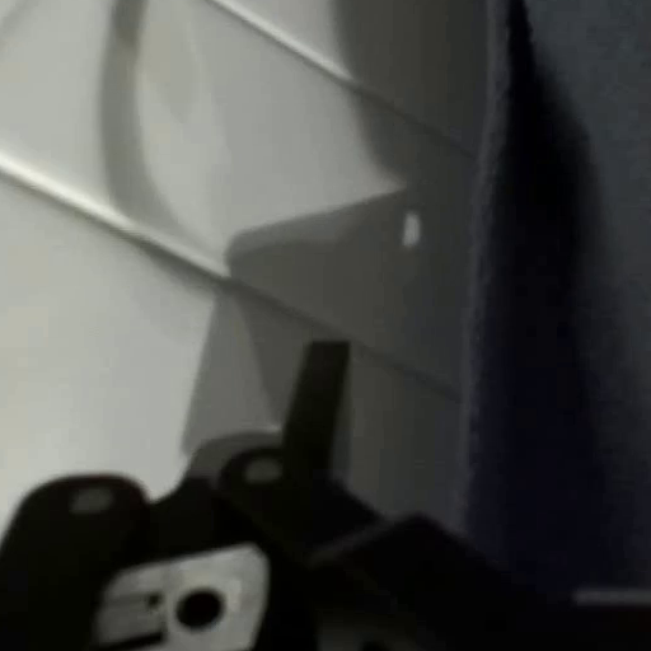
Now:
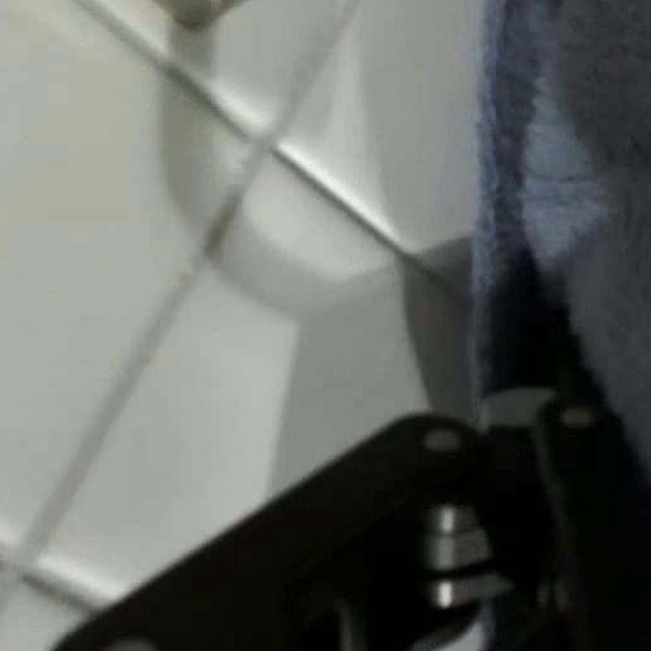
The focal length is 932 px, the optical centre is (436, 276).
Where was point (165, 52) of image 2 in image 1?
out of view
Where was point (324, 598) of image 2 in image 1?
on the gripper
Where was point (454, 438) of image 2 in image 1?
on the gripper
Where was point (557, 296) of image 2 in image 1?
moved
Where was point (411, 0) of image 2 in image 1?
out of view
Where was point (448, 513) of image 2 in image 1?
on the gripper
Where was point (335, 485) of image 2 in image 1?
on the gripper
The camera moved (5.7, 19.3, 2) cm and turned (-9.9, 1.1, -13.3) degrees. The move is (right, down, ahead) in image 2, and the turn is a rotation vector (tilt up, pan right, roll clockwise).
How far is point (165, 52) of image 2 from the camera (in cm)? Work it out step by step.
Same point in image 1: out of view, so can't triangulate
Estimated depth ≈ 15.3 cm
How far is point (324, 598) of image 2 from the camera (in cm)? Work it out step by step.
Same point in image 1: it moves with the camera, so can't triangulate
Estimated depth ≈ 9.4 cm
